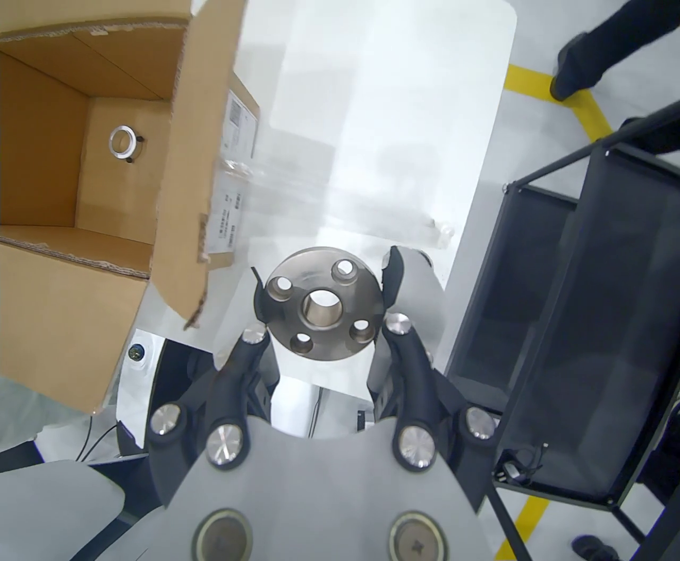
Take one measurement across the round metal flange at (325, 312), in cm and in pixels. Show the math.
Actual size ≈ 5.3 cm
Edge pixels: (321, 247), (328, 360)
Apparent size = √((328 - 321)² + (360 - 247)²) = 113 px
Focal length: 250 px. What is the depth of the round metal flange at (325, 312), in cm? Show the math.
Distance from the camera = focal length × actual size / apparent size = 250 × 5.3 / 113 = 11.7 cm
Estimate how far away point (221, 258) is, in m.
0.361
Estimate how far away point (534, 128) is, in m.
0.863
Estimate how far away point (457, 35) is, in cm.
31.2
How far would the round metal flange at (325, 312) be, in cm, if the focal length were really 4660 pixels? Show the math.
Distance from the camera = focal length × actual size / apparent size = 4660 × 5.3 / 113 = 218.6 cm
